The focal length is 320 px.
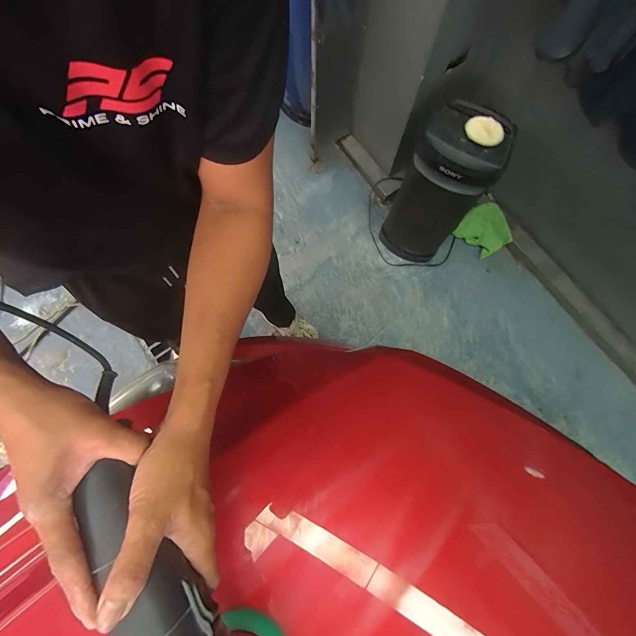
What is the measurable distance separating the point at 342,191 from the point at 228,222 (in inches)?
58.88

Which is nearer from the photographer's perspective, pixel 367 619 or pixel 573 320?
pixel 367 619

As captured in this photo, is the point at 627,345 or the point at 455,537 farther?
the point at 627,345

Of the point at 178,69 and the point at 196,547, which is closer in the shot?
the point at 178,69

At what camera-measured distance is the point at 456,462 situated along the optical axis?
0.78 meters

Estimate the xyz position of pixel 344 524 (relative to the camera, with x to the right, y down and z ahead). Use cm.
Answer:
(7.2, 56.5, 88.5)

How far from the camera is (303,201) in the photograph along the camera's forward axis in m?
1.68

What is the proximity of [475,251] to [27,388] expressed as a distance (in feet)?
5.70

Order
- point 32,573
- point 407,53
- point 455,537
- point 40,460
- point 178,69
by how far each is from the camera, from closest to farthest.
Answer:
point 178,69, point 40,460, point 455,537, point 407,53, point 32,573

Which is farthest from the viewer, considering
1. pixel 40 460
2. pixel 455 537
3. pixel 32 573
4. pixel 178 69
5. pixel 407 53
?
pixel 32 573

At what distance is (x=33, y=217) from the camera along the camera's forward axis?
0.862 ft

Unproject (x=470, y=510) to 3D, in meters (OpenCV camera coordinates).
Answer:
(0.365, 0.461, 0.774)

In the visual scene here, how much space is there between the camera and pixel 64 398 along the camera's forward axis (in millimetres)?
259

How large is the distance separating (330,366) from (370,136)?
1282 mm

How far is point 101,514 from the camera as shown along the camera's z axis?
0.25 metres

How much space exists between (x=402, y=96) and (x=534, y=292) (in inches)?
41.21

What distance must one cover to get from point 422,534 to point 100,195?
959 millimetres

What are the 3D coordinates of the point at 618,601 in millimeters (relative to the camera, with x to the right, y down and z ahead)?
(646, 608, 696)

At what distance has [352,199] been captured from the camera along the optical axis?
66.51 inches

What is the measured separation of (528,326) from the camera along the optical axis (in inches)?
59.27

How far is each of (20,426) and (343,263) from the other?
1.46m

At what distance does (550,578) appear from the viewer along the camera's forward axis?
739 mm

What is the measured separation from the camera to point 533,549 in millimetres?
740
